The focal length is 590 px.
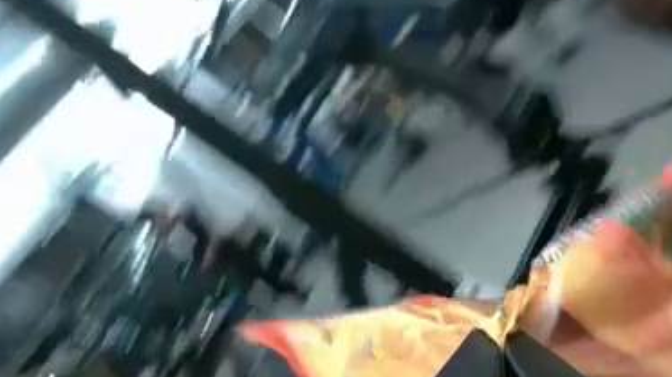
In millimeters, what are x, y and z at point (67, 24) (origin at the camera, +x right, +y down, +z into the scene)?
(-219, -135, 546)

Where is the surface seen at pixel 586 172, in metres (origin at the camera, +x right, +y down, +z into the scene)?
(0.305, -0.021, 0.680)

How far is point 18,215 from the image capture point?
3685mm

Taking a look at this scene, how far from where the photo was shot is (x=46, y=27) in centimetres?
54.4

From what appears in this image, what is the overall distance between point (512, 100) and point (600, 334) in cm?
60.1

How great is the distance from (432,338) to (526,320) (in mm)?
19

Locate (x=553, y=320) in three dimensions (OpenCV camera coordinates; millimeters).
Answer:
(41, 25, 103)

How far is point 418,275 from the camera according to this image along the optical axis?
1.893ft

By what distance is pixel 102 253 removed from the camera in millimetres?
3446

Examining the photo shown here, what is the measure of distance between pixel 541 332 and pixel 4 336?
3777mm

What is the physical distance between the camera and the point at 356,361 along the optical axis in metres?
0.121

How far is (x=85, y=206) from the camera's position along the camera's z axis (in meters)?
3.500

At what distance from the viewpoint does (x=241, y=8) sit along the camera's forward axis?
3.301 metres

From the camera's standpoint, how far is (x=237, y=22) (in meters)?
3.311

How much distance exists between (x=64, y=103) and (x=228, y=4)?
1273mm

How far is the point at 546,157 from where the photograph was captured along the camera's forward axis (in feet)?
2.222
